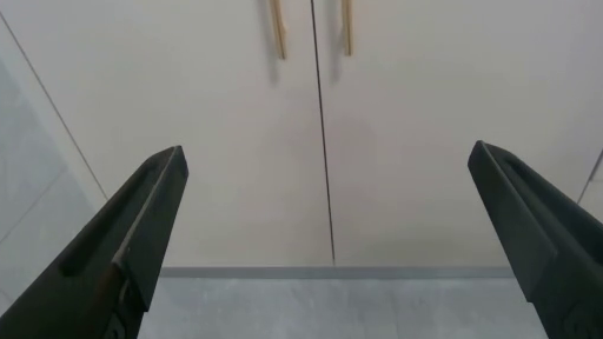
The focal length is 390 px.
Operator: What's the distance to the double cabinet doors @ column 320, row 110 from the camera position, in m? Answer in JSON.
Robot: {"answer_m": 0.546}
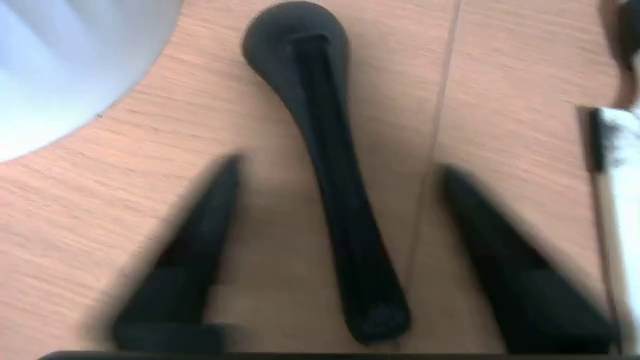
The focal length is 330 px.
Operator: What's the distance to the holder @ column 70, row 60 from the camera position, in m? Answer in JSON.
Robot: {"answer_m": 0.128}
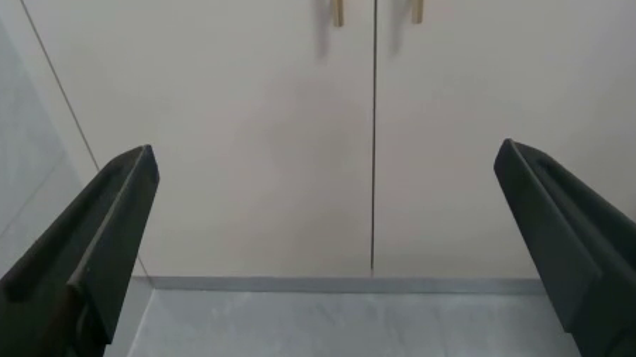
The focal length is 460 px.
Operator: What's the distance to the smooth cabinet doors @ column 267, row 117 from the camera position, in m? Answer in JSON.
Robot: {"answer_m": 0.593}
